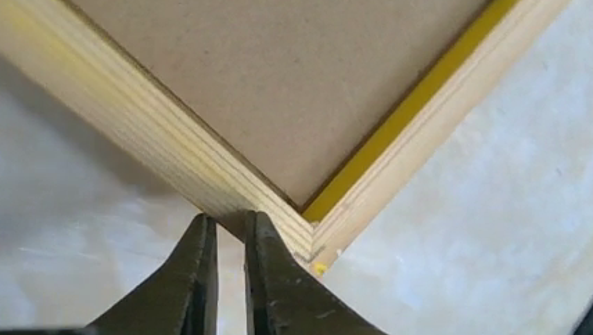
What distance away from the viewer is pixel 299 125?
164mm

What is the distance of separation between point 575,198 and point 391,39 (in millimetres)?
132

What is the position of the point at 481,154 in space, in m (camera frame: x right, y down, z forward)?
(0.063, -0.005, 0.213)

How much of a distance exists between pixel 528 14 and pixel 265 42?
84 mm

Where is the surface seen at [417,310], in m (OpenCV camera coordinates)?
(0.045, 0.054, 0.233)

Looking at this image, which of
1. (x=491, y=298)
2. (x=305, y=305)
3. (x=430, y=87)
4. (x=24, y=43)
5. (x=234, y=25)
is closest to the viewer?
(x=305, y=305)

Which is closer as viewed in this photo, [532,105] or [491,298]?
[532,105]

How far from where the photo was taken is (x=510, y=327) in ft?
0.892

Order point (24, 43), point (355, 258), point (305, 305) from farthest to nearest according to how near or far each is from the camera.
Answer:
point (355, 258), point (24, 43), point (305, 305)

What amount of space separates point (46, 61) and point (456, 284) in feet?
0.585

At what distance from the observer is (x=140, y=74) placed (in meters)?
0.129

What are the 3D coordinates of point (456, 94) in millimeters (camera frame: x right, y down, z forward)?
(46, -21, 180)

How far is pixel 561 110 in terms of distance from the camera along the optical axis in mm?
225

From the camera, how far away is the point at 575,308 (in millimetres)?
293

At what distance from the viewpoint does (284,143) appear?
0.164m

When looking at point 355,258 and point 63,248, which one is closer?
point 63,248

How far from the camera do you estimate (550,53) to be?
209 mm

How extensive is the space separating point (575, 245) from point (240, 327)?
0.159m

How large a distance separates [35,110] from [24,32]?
0.023m

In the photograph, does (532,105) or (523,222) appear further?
(523,222)

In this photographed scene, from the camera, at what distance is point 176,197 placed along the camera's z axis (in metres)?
0.159

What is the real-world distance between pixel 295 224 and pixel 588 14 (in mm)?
127

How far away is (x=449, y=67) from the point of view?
0.176 metres
